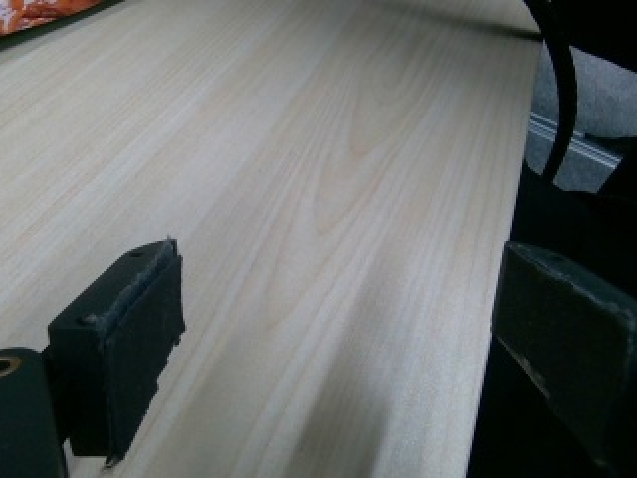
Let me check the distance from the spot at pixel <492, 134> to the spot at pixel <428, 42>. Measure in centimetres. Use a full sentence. From the spot at pixel <492, 134> to the spot at pixel <428, 42> it is 6.9 centimetres.
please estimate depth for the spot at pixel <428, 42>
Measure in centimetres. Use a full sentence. Along the camera's viewing axis, the spot at pixel <428, 42> is 23.8 centimetres out.
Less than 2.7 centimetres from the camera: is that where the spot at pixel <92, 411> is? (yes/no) No
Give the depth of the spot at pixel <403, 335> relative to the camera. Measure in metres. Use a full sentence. Measured from the camera, the spot at pixel <403, 335> is 0.143 metres away.
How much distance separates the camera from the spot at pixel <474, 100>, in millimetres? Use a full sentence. Measured from the camera, the spot at pixel <474, 100> is 219 millimetres away.
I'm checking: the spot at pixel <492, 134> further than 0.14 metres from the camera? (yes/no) Yes
